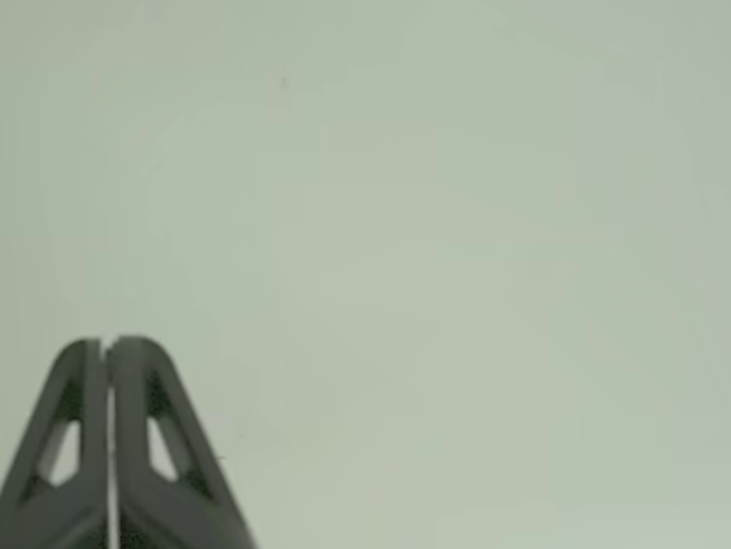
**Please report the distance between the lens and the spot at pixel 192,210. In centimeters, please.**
68.1 centimeters

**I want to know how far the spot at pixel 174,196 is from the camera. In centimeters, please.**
67.2 centimeters

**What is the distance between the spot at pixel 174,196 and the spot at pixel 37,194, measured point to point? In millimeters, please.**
104 millimeters

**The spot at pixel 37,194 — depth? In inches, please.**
25.3 inches

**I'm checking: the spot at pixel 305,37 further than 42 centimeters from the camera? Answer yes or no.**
yes

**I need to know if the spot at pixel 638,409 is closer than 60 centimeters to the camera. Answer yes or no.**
no

